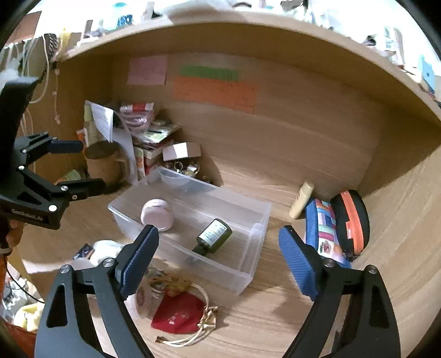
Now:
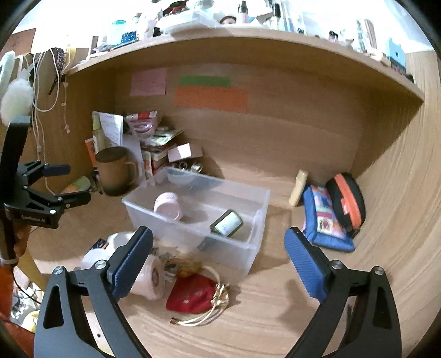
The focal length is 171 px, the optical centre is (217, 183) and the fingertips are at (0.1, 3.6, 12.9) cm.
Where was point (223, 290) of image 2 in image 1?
[211, 314]
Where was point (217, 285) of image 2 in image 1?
[205, 307]
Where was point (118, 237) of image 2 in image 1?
[105, 245]
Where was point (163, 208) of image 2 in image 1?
[151, 217]
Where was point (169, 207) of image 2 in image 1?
[158, 217]
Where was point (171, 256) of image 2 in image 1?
[158, 271]
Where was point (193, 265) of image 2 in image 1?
[181, 283]
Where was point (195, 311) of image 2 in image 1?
[181, 332]
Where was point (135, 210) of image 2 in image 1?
[121, 218]
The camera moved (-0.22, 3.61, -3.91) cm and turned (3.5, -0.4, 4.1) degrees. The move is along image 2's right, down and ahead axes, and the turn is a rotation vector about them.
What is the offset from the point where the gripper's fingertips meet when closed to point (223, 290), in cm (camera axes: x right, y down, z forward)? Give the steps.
Same point in image 1: (211, 314)
Lens distortion: too large to triangulate
Estimated depth: about 21.1 cm
Right of the camera: about 0.9 cm
Down from the camera: about 15.3 cm
From the fingertips = (right, down, depth) - fingertips = (0.9, 15.3, 21.1) - (0.1, 3.6, 12.9) = (0.8, 11.7, 8.2) cm
Between the fingers? no
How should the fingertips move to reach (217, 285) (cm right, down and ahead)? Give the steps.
Same point in image 1: (205, 307)
Lens distortion: too large to triangulate
Estimated depth: about 22.4 cm
Right of the camera: about -0.1 cm
Down from the camera: about 15.3 cm
From the fingertips = (right, down, depth) - fingertips = (-0.1, 15.3, 22.4) - (0.1, 3.6, 12.9) = (-0.2, 11.7, 9.5) cm
Between the fingers? no
